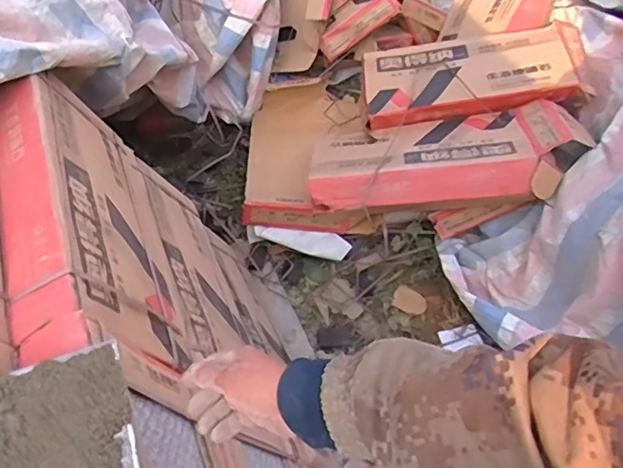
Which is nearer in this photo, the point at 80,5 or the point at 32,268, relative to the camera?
the point at 32,268

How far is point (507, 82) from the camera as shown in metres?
1.75

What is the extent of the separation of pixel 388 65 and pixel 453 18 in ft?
1.69

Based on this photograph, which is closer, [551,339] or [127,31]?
[551,339]

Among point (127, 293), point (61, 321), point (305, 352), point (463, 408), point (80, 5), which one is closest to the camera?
point (463, 408)

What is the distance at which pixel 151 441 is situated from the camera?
26.20 inches

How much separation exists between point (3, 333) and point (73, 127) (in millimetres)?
443

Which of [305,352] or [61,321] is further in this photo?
[305,352]

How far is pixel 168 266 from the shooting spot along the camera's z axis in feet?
3.53

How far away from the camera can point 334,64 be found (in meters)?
2.02

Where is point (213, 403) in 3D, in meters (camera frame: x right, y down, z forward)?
(-0.106, 0.180, 0.612)

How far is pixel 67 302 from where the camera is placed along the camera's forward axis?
67.3 centimetres

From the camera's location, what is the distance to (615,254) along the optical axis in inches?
51.55

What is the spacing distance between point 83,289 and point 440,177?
1101mm

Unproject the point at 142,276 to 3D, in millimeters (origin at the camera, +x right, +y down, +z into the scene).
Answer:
(-277, 69, 908)

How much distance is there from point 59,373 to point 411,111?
4.652ft

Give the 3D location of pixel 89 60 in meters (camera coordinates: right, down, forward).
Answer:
(-0.438, -0.341, 1.059)

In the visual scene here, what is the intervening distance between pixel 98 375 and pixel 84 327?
87mm

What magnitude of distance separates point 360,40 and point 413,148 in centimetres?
59.7

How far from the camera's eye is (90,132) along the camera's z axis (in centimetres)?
103.5

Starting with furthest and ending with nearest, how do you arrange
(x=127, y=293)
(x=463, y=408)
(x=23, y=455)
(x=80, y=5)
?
(x=80, y=5) → (x=127, y=293) → (x=23, y=455) → (x=463, y=408)

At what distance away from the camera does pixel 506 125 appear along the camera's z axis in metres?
1.63

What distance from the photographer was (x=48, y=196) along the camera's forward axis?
0.77m
